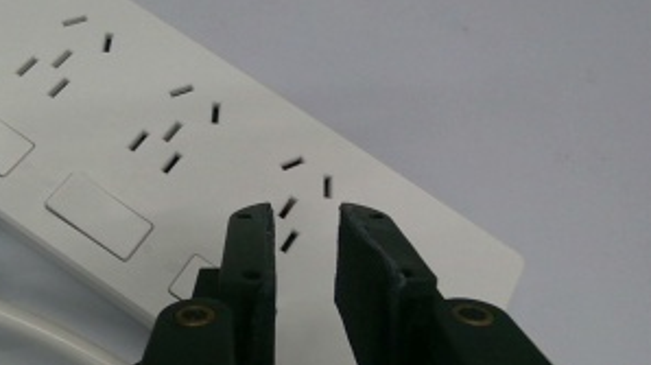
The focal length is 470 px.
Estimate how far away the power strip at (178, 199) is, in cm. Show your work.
Actual size ≈ 8.5 cm
Edges: (114, 300), (255, 81)
Apparent size = √((255 − 114)² + (300 − 81)²) = 260 px
Depth = focal length × actual size / apparent size = 470 × 8.5 / 260 = 15.4 cm
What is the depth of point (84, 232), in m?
0.135
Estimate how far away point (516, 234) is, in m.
0.185
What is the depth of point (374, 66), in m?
0.200
